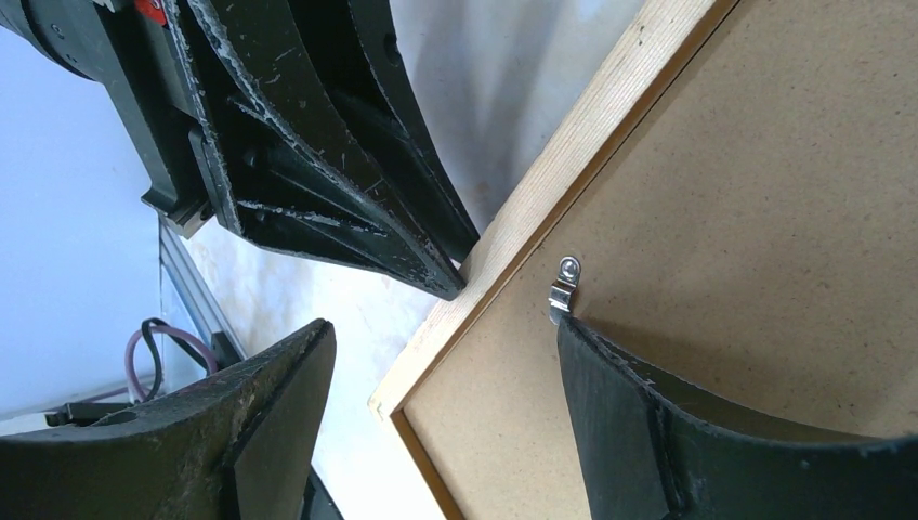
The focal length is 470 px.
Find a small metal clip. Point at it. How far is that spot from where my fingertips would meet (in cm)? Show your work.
Where the fingertips would meet: at (446, 328), depth ≈ 14.9 cm
Small metal clip: at (568, 270), depth ≈ 14.8 cm
Ahead = object depth − fingertip depth = 14.8 − 14.9 = -0.1 cm
Right of the fingertips ≈ 3.9 cm
Down from the fingertips ≈ -1.8 cm
Total distance = √(ahead² + right² + down²) = √((-0.1)² + 3.9² + (-1.8)²) = 4.3 cm
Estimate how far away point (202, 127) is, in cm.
11.9
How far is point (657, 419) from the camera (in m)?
0.079
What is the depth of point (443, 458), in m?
0.211
